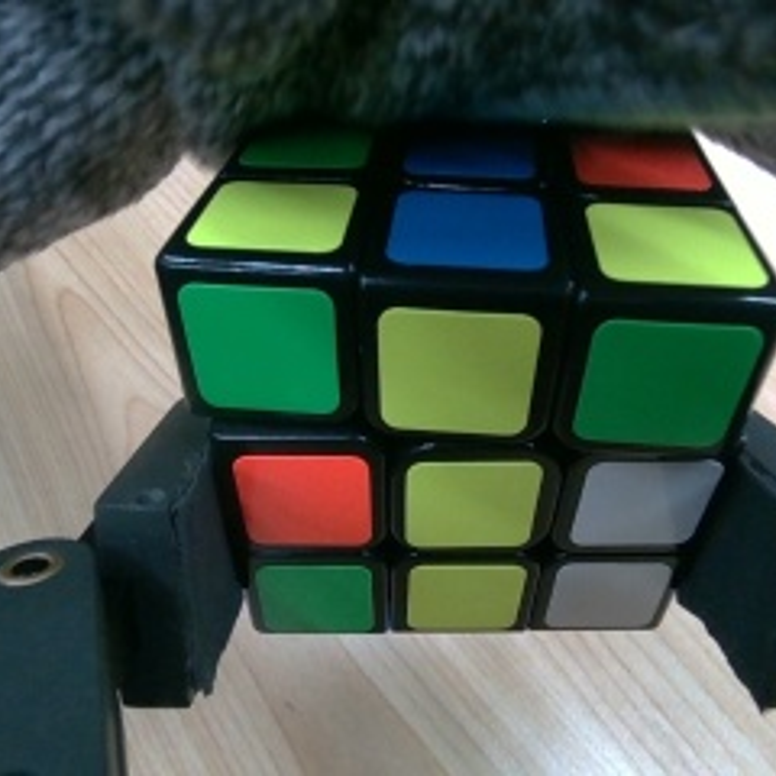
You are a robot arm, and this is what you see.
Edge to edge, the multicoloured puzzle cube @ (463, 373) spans 55 millimetres.
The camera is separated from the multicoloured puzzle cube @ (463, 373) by 66 millimetres.
